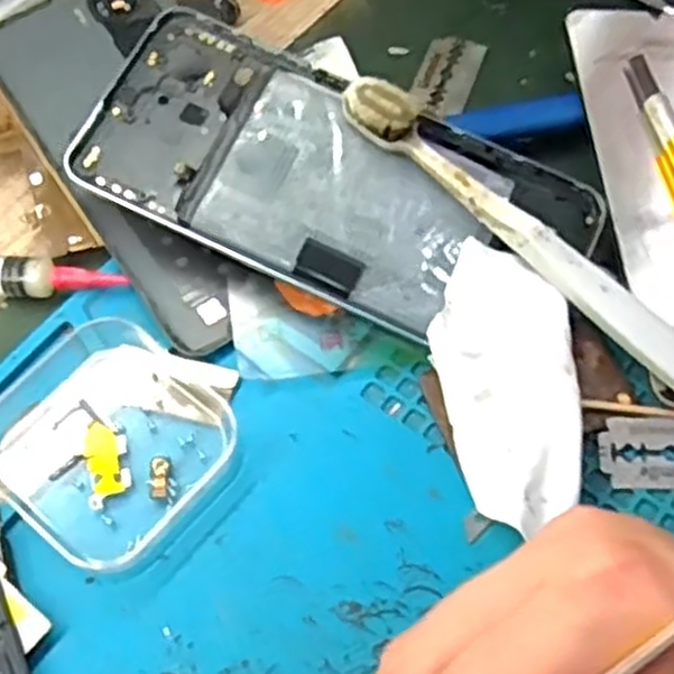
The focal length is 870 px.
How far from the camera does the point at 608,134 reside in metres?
0.311

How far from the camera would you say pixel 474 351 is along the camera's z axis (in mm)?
268

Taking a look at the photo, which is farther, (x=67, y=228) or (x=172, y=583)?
(x=67, y=228)

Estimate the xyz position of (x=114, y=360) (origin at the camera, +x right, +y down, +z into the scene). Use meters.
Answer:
(-0.070, 0.008, 0.276)

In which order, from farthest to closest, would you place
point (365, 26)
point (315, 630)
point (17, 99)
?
point (365, 26) > point (17, 99) > point (315, 630)

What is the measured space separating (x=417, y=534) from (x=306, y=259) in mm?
93

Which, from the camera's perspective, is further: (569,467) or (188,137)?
(188,137)

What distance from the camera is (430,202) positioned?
29.2 cm

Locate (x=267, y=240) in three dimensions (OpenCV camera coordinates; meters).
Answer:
(-0.022, -0.030, 0.281)

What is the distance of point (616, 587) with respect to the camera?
173 millimetres

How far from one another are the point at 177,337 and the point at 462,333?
3.56 inches

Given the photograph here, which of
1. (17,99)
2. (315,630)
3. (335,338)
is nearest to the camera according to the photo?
(315,630)

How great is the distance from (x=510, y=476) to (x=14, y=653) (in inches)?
5.75

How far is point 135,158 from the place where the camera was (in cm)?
29.3

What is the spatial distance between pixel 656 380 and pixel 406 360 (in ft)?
0.253

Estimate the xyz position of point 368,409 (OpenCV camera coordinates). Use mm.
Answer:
(10, 23, 275)

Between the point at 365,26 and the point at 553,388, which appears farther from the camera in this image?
the point at 365,26

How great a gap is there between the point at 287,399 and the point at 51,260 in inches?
3.69

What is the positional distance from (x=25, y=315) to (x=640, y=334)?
200 mm

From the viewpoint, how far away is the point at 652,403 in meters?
0.271

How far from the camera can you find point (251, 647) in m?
0.238

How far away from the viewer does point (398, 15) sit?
14.49 inches

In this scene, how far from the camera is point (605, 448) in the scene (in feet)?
0.869
